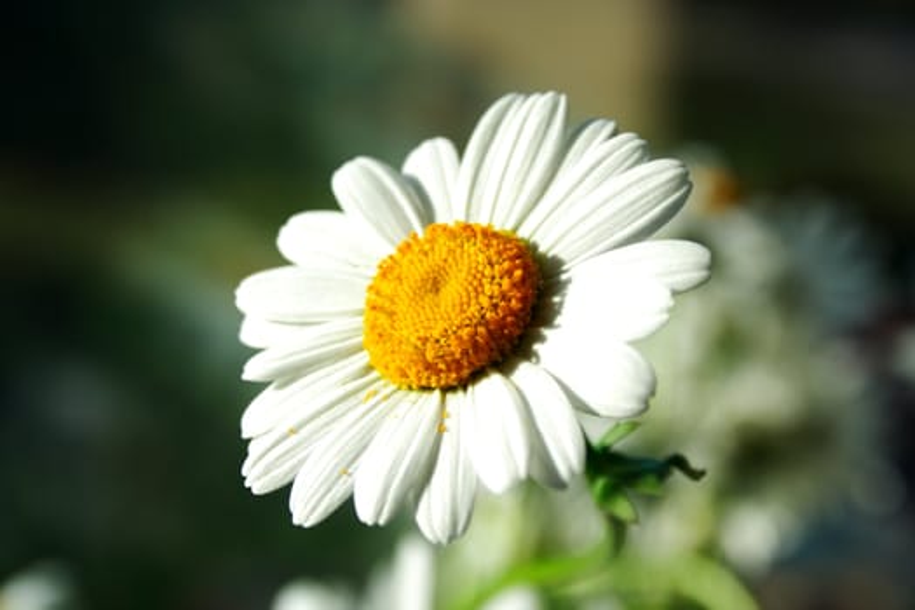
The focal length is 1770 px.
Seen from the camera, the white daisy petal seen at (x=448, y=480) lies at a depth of 132mm.
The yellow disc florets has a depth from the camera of 145mm.
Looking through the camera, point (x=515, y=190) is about 146mm away.
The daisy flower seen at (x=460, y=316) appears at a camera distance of 144mm.
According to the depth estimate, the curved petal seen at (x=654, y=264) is 134mm from the camera.
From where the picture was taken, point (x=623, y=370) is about 130mm away.
